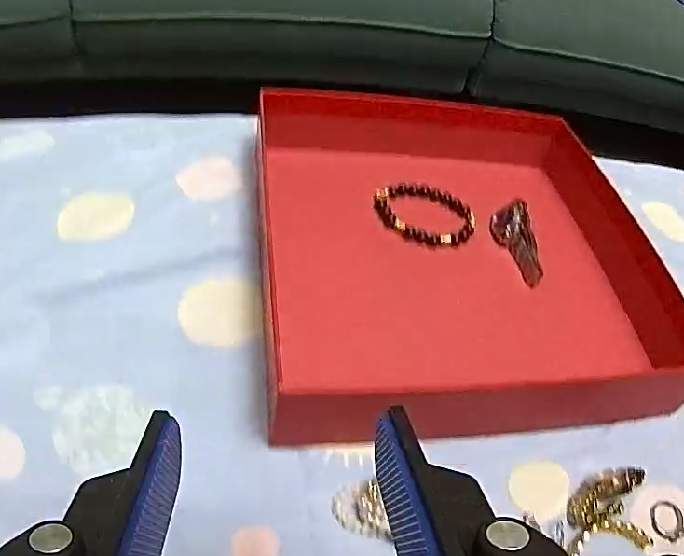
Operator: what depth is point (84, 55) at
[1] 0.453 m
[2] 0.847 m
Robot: 2
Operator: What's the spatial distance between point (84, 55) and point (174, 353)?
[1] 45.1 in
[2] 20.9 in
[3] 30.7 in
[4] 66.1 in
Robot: 3
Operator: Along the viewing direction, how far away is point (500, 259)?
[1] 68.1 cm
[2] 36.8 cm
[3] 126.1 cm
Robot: 2
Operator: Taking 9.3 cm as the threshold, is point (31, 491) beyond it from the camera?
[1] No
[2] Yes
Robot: 2
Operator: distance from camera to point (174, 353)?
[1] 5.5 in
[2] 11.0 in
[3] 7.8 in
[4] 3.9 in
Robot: 2
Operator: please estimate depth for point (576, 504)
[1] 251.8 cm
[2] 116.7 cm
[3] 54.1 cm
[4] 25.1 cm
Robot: 4
